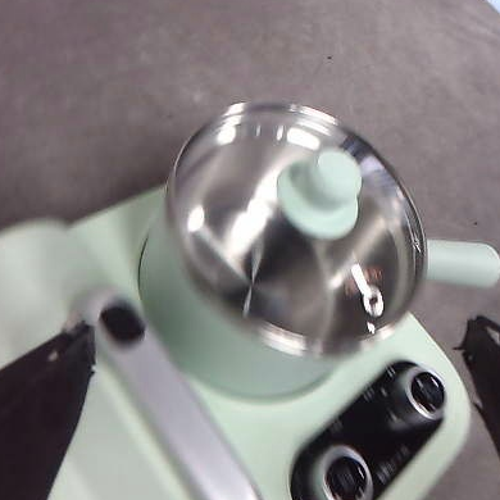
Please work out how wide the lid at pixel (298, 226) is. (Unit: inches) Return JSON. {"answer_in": 6.0}
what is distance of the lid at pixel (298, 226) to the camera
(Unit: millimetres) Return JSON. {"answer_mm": 309}
